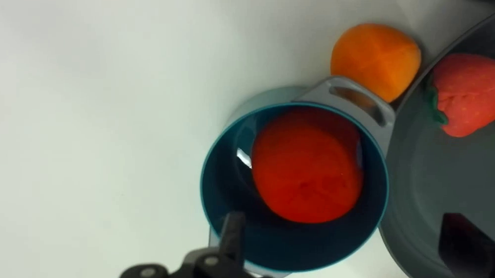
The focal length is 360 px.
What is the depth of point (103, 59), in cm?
26.7
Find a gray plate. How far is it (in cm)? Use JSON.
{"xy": [452, 183], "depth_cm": 29.5}
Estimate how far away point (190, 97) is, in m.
0.278
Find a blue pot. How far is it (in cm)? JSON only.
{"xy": [294, 254], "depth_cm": 24.9}
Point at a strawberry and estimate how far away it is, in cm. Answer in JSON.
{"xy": [476, 91], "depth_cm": 22.2}
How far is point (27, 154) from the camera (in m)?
0.296
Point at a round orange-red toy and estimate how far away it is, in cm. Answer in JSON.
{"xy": [309, 168], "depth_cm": 21.9}
